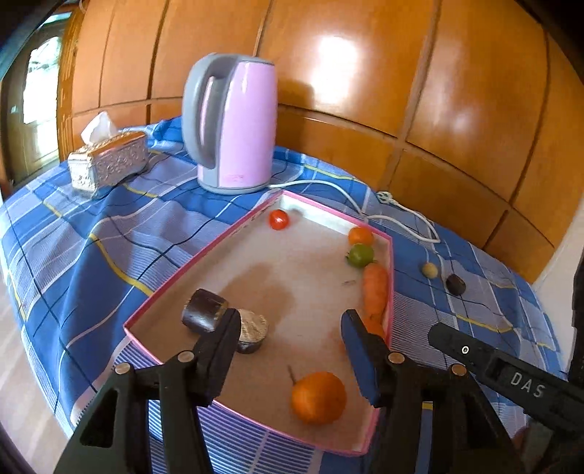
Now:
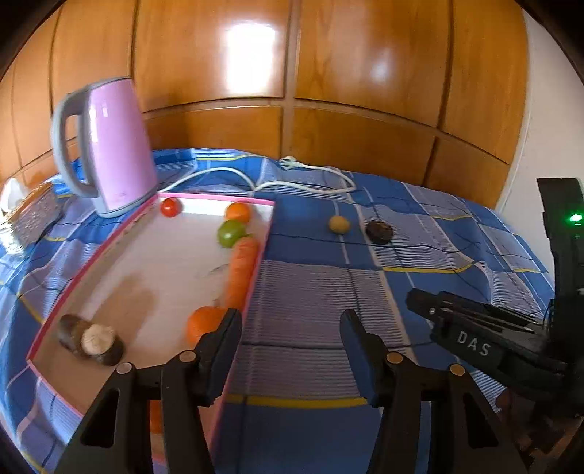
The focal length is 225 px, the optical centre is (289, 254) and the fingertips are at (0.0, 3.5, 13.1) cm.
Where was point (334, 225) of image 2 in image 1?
[427, 270]
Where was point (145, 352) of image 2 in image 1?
[290, 348]
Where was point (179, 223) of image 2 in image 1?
[305, 228]
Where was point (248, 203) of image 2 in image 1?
[370, 231]
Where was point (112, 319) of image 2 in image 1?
[248, 305]
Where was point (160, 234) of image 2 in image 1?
[287, 233]
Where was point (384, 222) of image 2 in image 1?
[460, 278]
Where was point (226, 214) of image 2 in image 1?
[349, 234]
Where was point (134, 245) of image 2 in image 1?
[258, 234]
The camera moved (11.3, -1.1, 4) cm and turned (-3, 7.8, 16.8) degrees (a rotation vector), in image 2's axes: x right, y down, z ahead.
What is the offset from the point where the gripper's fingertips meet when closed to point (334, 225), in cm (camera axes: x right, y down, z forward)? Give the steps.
In image 1: (427, 270)
Lens distortion: too large to triangulate
Estimated depth ~ 29.8 cm
Right of the camera = (x - centre x) * depth / focal length = (334 - 289) * 29.8 / 225 = 6.0 cm
Down from the camera = (y - centre y) * depth / focal length = (225 - 254) * 29.8 / 225 = -3.8 cm
Offset = (right, down, depth) - fingertips = (6.0, -3.8, 29.8) - (0.0, 3.5, 13.1) = (6.0, -7.3, 16.7) cm
Between the fingers? no
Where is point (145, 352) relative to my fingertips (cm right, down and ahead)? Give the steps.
In image 1: (290, 348)
Lens distortion: too large to triangulate
Estimated depth ~ 14.4 cm
Right of the camera ~ -11.8 cm
Down from the camera ~ 8.1 cm
Offset = (right, down, depth) - fingertips = (-11.8, 8.1, 14.4) - (0.0, 3.5, 13.1) = (-11.8, 4.6, 1.3) cm
Between the fingers? no
